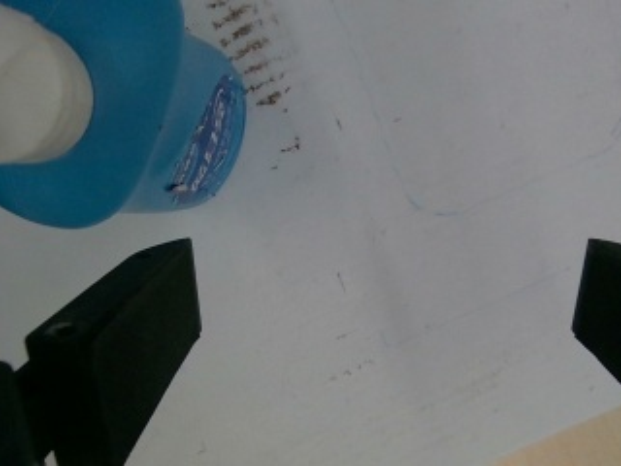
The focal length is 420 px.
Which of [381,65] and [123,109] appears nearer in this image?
[123,109]

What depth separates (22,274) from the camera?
291 mm

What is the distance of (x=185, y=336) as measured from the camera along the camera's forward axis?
0.09 m

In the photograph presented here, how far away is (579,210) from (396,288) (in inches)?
5.69

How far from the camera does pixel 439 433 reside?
1.020ft

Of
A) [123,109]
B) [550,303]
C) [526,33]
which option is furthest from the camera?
[550,303]

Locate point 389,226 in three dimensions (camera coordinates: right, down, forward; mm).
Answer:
(55, -5, 289)

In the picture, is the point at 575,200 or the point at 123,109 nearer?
the point at 123,109

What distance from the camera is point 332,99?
277 millimetres

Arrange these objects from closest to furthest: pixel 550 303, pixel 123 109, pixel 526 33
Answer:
pixel 123 109
pixel 526 33
pixel 550 303

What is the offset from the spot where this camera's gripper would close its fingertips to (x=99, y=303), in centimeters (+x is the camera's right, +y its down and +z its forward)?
(-5.3, 0.5, -4.0)

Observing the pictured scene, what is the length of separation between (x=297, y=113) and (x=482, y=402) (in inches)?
9.86

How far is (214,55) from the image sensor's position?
0.21m

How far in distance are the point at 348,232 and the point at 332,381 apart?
0.11 metres

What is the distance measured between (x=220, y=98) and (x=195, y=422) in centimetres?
22.8

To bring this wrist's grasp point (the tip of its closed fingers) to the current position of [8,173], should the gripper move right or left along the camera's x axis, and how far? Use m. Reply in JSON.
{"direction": "left", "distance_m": 0.100}

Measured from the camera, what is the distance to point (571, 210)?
0.29m

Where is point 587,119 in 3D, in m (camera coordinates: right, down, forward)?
(0.195, -0.080, 0.280)

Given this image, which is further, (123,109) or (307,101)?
(307,101)

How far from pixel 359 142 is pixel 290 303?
0.12m

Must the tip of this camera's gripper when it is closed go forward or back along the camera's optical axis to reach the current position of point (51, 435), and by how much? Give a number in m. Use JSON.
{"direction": "back", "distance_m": 0.046}

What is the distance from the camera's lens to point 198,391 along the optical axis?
30.4 cm

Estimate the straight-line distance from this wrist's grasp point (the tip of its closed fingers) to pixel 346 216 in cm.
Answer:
17.8

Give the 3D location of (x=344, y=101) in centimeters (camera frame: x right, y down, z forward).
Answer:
(2.3, -8.7, 27.8)

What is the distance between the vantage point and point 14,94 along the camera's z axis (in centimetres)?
8.8

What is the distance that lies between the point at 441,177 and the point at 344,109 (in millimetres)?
81

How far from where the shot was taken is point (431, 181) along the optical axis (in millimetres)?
285
